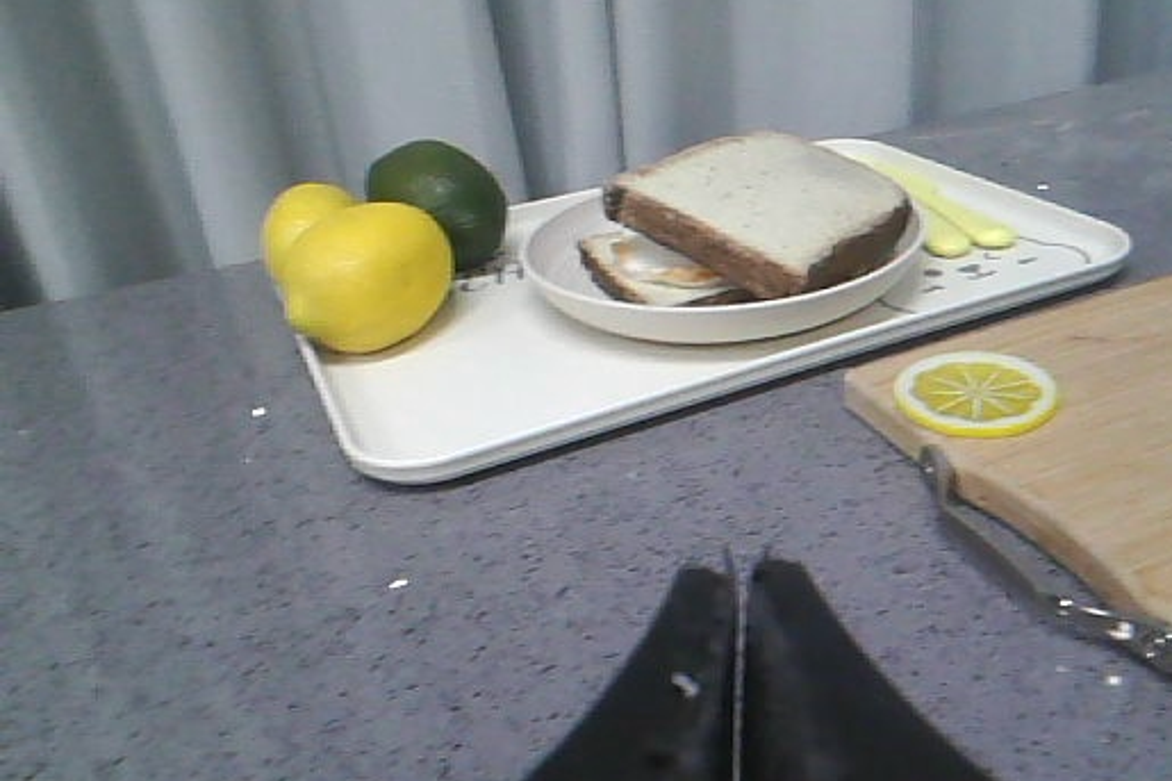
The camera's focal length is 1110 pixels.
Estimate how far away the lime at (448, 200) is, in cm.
58.2
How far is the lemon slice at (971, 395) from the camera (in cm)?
39.5
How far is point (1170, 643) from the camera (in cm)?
29.4
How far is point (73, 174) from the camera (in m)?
0.61
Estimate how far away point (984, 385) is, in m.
0.41
